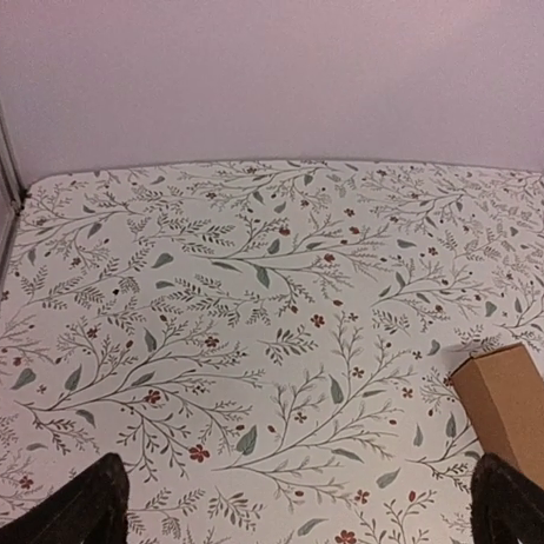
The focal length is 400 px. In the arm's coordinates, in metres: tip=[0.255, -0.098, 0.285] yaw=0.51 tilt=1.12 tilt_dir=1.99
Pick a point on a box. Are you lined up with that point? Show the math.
Box: at (503, 391)
Where the gripper would land if it went straight down: (241, 530)
Gap right in the image ≈ 0.273 m
Gap up in the image ≈ 0.131 m
Image right, in the arm's axes = (cos(yaw), sin(yaw)) = (cos(0.51), sin(0.51)) = (0.873, 0.488)
Image up, in the arm's axes = (-sin(yaw), cos(yaw)) = (-0.488, 0.873)
Move = gap right · image right + gap up · image up = 0.273 · (0.873, 0.488) + 0.131 · (-0.488, 0.873) = (0.174, 0.248) m
Target = tip + move = (0.255, -0.098) + (0.174, 0.248) = (0.429, 0.150) m
Distance to move = √(0.174² + 0.248²) = 0.303 m
Lined up (within 0.02 m)? 0.303 ≥ 0.02, so no
